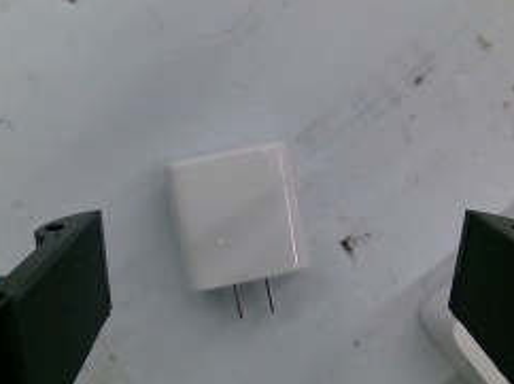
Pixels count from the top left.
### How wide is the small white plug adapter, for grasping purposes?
0.046 m

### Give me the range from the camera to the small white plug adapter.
0.174 m

